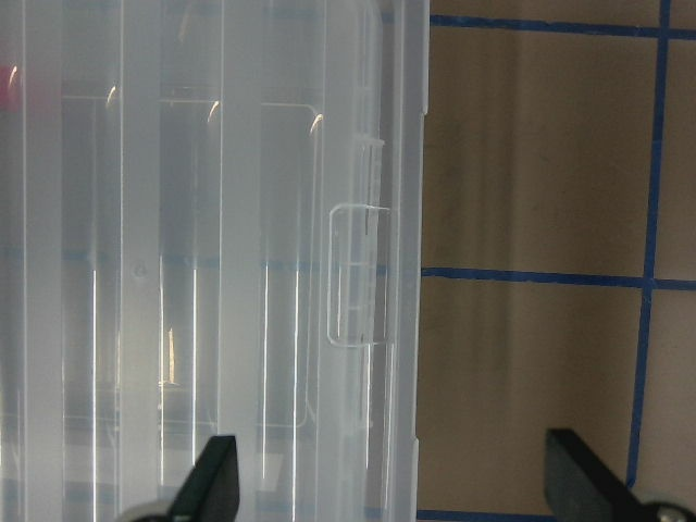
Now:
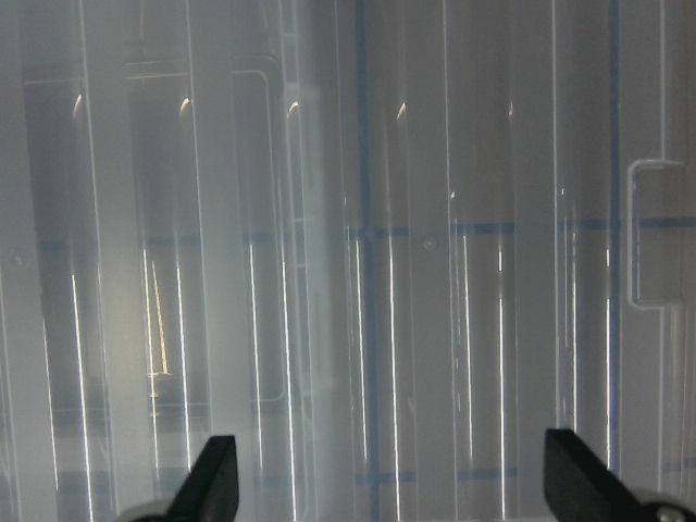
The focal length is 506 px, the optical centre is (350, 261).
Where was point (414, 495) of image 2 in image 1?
out of view
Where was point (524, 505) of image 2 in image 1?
out of view
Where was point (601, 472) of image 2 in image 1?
on the gripper
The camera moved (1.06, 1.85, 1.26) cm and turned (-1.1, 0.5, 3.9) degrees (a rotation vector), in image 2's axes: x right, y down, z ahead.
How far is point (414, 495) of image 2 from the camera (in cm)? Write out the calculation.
In image 1: out of view, so can't triangulate
Depth ~ 49.5 cm
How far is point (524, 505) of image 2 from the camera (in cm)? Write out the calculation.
In image 1: out of view, so can't triangulate
Depth ~ 49.8 cm
